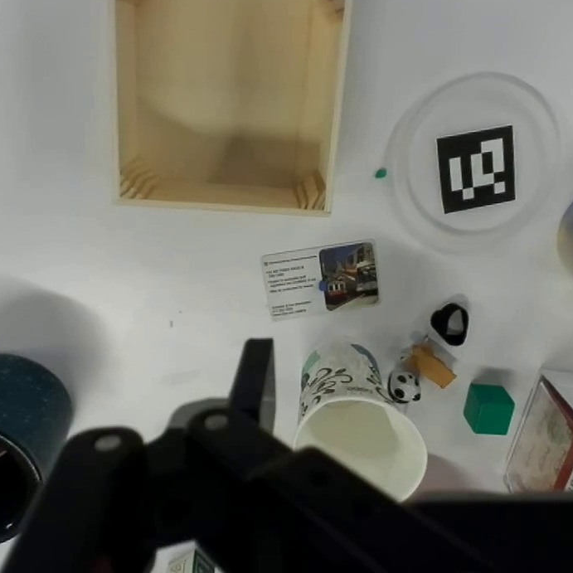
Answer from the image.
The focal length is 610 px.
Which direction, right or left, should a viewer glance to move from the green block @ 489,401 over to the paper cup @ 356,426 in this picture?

Left.

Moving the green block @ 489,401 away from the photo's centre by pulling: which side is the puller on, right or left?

Right.

